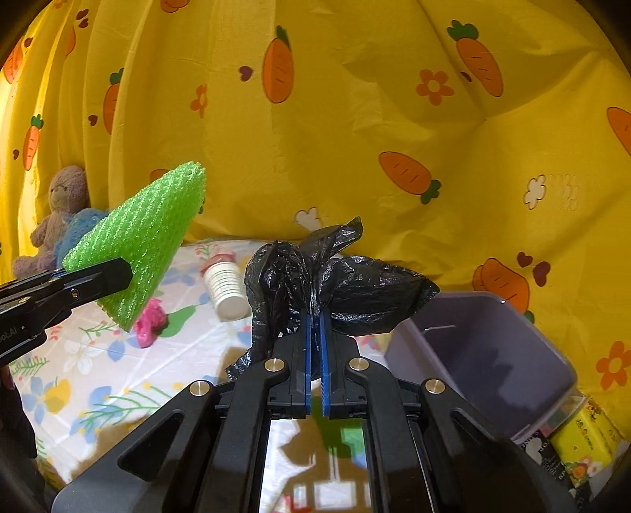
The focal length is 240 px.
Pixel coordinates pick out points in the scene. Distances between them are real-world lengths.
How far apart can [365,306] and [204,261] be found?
45.6 centimetres

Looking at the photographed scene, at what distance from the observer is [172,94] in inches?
15.94

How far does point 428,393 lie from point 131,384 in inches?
13.07

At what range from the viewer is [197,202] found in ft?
0.51

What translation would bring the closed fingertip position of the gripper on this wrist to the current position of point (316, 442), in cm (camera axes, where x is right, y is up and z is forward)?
(0.2, -14.7, 6.4)

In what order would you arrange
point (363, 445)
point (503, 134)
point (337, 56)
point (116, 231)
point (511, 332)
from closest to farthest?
point (116, 231), point (363, 445), point (511, 332), point (503, 134), point (337, 56)

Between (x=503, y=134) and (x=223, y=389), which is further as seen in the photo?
(x=503, y=134)

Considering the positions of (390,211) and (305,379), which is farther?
(390,211)

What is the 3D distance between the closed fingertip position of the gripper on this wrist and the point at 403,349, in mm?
177

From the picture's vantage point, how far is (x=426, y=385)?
0.212 feet

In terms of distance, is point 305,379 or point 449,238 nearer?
point 305,379

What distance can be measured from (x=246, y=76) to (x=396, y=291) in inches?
17.12

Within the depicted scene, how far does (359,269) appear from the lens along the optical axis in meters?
0.12

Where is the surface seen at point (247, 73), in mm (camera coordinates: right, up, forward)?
(-118, 330, 330)

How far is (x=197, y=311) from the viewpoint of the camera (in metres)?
0.36

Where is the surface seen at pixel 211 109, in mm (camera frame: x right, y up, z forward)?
(-213, 310, 407)

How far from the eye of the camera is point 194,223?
0.57 metres

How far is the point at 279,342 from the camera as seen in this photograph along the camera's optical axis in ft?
0.30

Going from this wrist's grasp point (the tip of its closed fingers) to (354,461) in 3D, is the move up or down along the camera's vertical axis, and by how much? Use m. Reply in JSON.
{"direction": "down", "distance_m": 0.159}

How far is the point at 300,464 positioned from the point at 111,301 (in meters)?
0.21

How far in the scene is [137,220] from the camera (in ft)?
0.37

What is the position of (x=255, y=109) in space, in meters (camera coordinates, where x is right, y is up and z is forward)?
(-0.103, 0.266, 0.368)

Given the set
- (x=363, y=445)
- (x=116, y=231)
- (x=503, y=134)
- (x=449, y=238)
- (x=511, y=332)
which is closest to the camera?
(x=116, y=231)

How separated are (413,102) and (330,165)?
0.789ft

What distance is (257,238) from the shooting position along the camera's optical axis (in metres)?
0.56

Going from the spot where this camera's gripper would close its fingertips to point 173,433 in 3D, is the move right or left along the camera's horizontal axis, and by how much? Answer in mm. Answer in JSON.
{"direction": "left", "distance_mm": 42}

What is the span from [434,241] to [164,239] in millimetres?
592
